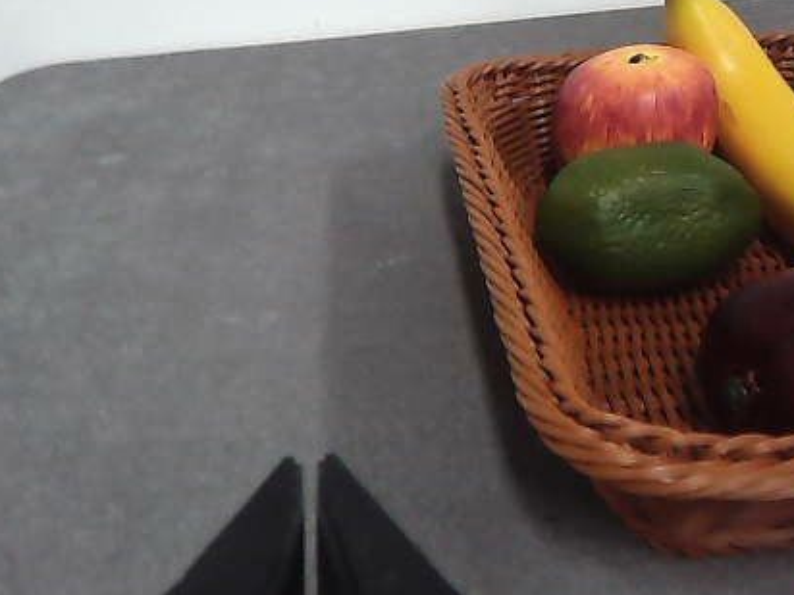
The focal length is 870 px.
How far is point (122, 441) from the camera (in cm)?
31.6
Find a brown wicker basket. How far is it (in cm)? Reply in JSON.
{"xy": [602, 366], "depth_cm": 31.2}
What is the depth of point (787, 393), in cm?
23.9
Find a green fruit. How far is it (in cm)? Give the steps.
Position in the image: (640, 218)
Edge pixels: (536, 229), (760, 205)
Size in the image = √((760 − 536)² + (229 − 205)²) = 225 px
Physical size ≈ 8.2 cm
Distance from the camera = focal length × physical size ÷ size in the image = 870 × 8.2 ÷ 225 = 31.7 cm
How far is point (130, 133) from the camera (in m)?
0.581
